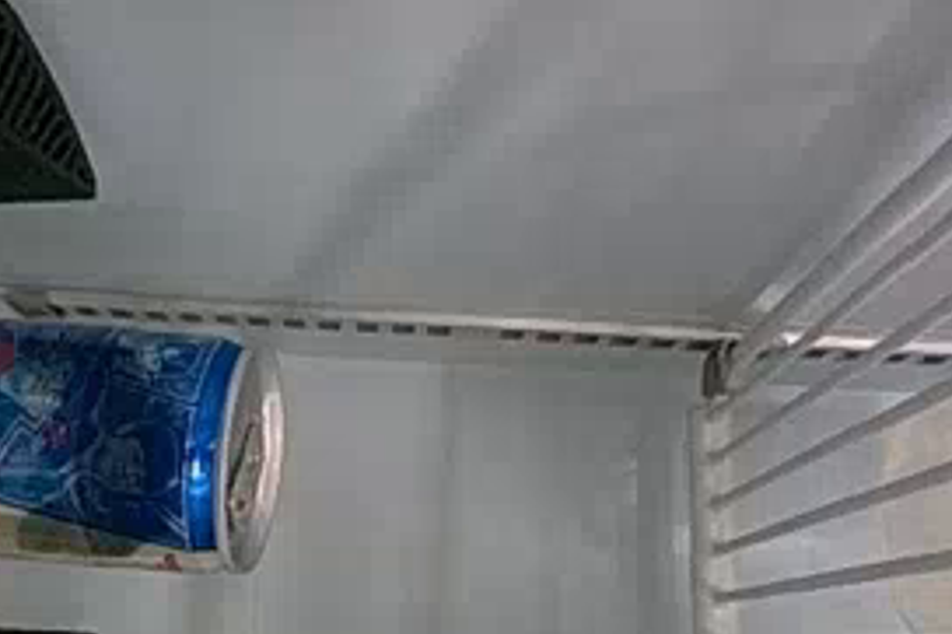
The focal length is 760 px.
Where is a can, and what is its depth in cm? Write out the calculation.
Position in the image: (50, 439)
Opposite edges: (0, 552), (19, 325)
Size in the image = √((19 − 0)² + (552 − 325)²) = 228 px
Real size ≈ 4.7 cm
Distance from the camera = focal length × real size / size in the image = 760 × 4.7 / 228 = 15.7 cm
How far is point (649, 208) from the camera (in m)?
0.212
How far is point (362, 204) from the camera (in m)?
0.224
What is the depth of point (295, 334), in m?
0.312
